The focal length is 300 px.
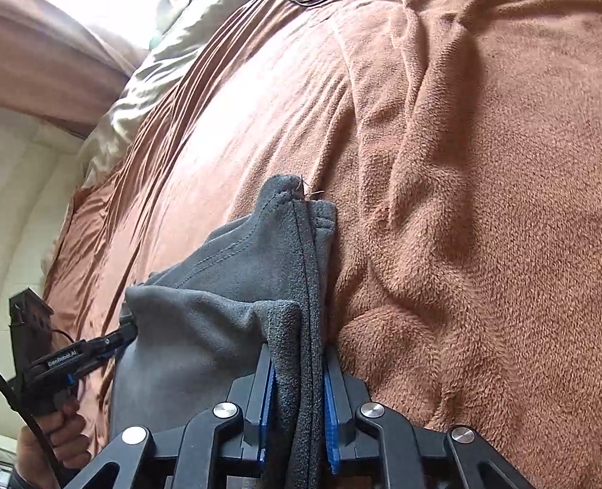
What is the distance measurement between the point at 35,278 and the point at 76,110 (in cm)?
90.2

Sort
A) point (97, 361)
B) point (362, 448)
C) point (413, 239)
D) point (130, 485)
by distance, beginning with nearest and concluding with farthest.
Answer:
point (130, 485) < point (362, 448) < point (413, 239) < point (97, 361)

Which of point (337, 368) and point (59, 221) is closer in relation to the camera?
point (337, 368)

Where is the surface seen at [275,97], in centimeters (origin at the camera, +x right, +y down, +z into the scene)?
(-1.9, -11.0, 21.0)

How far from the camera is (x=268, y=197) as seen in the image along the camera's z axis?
134 mm

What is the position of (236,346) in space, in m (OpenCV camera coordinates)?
(-0.027, 0.042, 0.121)

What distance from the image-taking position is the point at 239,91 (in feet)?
0.92

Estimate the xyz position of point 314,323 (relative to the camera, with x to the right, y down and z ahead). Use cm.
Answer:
(0.5, 2.6, 10.0)

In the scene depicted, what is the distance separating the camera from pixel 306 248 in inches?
4.53

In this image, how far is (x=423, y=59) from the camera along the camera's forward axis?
4.09 inches

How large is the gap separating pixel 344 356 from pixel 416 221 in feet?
0.16

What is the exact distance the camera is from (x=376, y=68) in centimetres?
13.4

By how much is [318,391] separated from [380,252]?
4.9 cm

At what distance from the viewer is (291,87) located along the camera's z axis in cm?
19.9

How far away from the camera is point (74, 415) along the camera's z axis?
0.18 meters

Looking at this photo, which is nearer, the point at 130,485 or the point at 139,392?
the point at 130,485

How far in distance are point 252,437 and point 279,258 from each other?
7.1cm

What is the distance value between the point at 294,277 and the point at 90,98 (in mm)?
1701

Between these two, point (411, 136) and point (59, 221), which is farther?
point (59, 221)

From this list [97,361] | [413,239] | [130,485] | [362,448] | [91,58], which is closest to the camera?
[130,485]

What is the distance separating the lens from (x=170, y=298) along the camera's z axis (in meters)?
0.15

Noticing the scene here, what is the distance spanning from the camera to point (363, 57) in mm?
147

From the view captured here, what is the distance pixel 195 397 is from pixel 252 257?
0.07 meters
